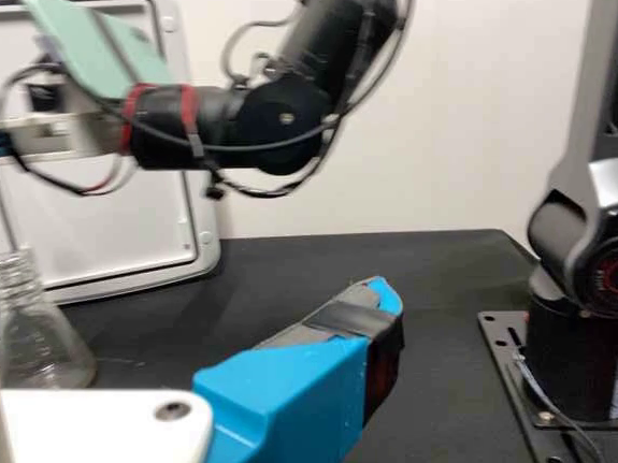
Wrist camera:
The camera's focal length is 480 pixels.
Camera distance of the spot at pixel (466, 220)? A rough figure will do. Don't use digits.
Seven hundred seventy-five millimetres
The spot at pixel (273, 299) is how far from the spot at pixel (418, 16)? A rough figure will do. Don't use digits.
Four hundred thirty-nine millimetres
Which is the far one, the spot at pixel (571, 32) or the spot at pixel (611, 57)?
The spot at pixel (571, 32)
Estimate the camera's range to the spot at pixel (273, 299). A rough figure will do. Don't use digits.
Five hundred eighty millimetres
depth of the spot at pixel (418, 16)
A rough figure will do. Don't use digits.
Six hundred eighty-one millimetres
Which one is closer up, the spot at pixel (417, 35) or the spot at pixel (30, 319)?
The spot at pixel (30, 319)
